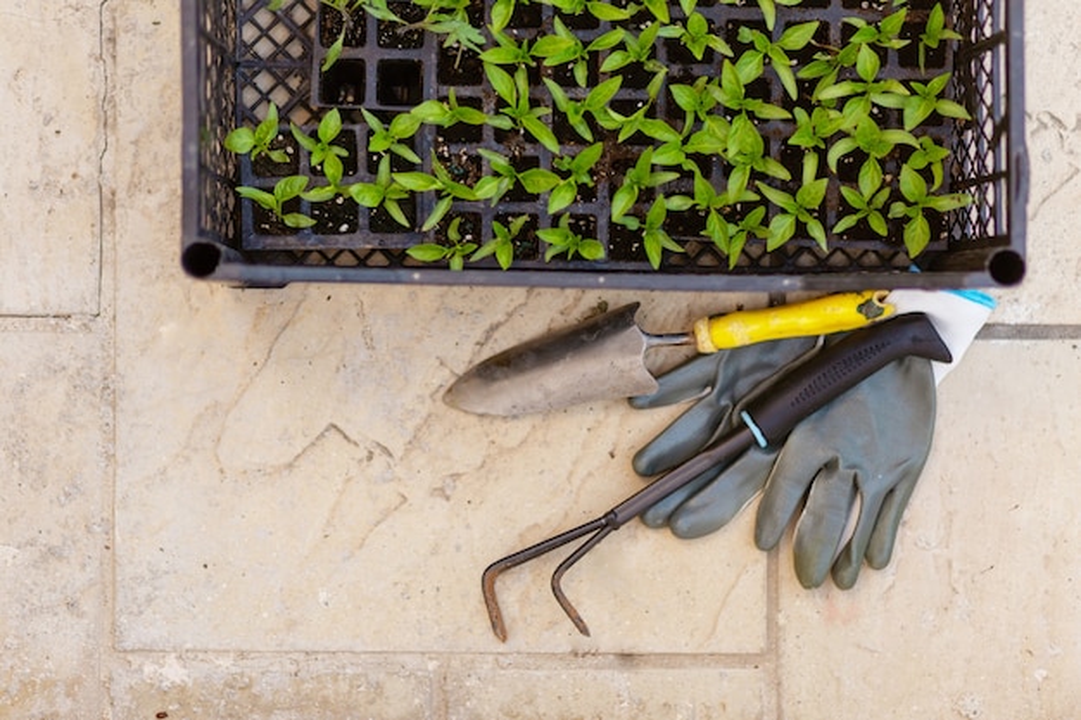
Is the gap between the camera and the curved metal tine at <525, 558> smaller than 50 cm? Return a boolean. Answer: False
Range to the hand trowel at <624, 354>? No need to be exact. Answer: 108 cm
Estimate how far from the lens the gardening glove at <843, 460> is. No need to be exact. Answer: 109 cm
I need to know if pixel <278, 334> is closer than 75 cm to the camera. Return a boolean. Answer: False
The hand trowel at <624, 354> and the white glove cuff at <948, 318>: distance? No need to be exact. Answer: 22 cm
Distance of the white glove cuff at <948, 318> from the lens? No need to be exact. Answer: 108 cm
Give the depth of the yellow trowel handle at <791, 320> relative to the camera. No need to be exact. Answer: 106 cm
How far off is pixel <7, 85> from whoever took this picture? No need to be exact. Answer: 110 cm
